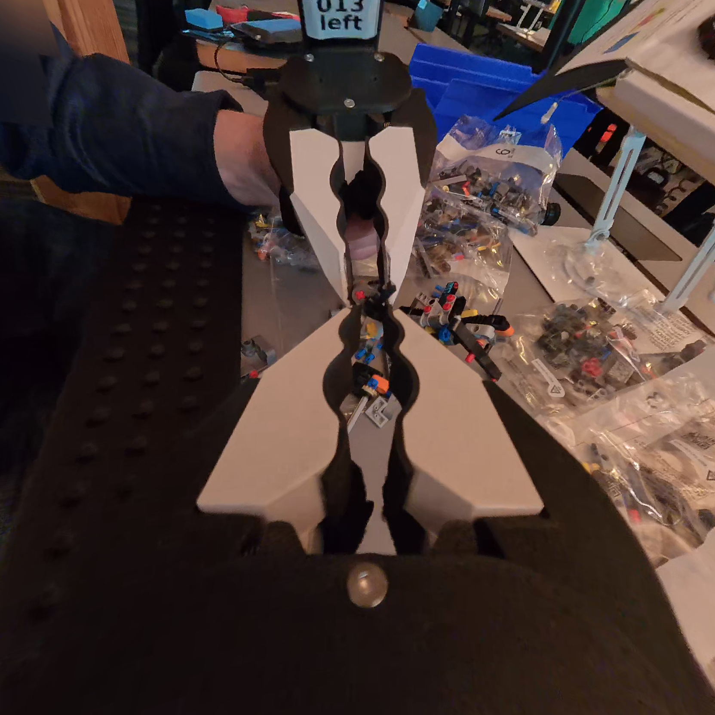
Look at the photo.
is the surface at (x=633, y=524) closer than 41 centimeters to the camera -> yes
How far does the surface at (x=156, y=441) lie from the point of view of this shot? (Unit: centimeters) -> 19.9 centimeters
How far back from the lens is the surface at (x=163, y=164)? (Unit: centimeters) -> 29.5 centimeters
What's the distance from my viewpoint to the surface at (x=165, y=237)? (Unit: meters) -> 0.303 meters
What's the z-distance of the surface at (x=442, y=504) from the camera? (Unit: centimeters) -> 6.8 centimeters
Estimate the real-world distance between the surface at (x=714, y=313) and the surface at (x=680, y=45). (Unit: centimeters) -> 30.1 centimeters
